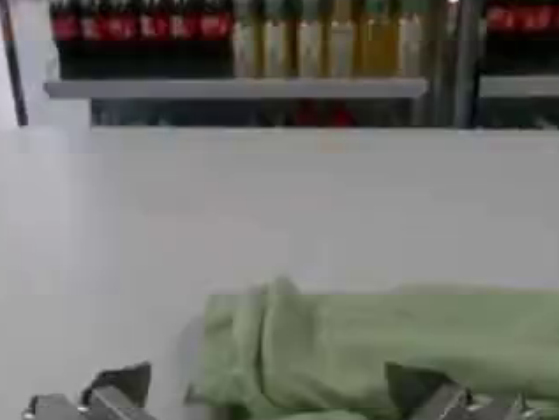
(1) Could you tell me how far apart point (436, 136) and point (182, 189) really are (inches)?
Solution: 11.2 inches.
(2) Could you tell me how far apart point (388, 230) and point (374, 103) really are (inches)?
Solution: 45.8 inches.
(3) Could you tell me how far apart point (510, 124) and point (173, 69) really are (inches)?
Solution: 33.2 inches.
